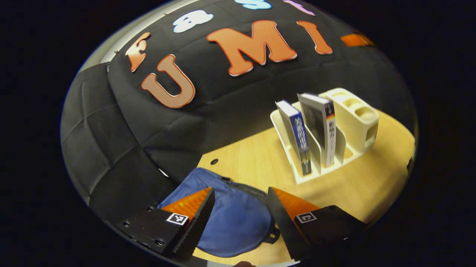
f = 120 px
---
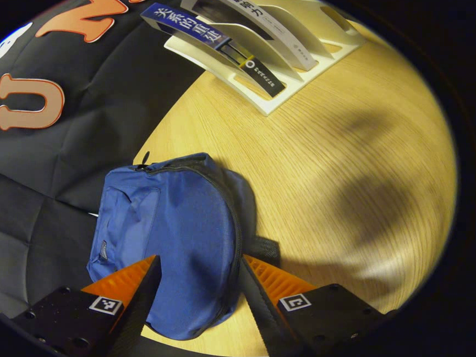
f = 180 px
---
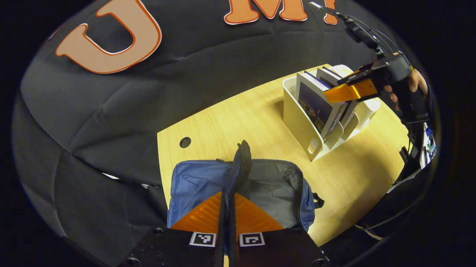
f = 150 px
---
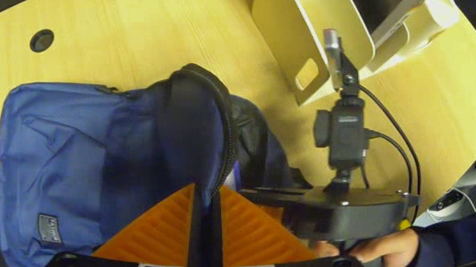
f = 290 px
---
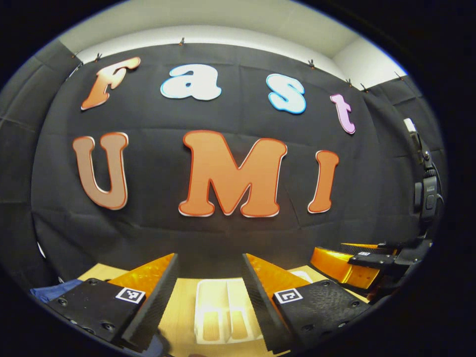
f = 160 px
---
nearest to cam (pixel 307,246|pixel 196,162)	Pixel 196,162.
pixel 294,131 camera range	22.7 in.
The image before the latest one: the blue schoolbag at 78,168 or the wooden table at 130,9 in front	The blue schoolbag.
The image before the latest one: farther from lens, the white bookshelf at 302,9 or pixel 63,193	The white bookshelf at 302,9.
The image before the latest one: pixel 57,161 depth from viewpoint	11.3 in.
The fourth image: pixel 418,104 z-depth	20.3 in.
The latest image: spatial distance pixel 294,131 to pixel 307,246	22.3 in.
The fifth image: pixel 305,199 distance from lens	23.6 in.
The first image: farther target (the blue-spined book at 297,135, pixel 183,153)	Pixel 183,153.
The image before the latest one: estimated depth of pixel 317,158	18.4 in.
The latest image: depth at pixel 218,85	19.3 in.
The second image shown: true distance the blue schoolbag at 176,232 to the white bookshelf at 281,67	12.3 in.
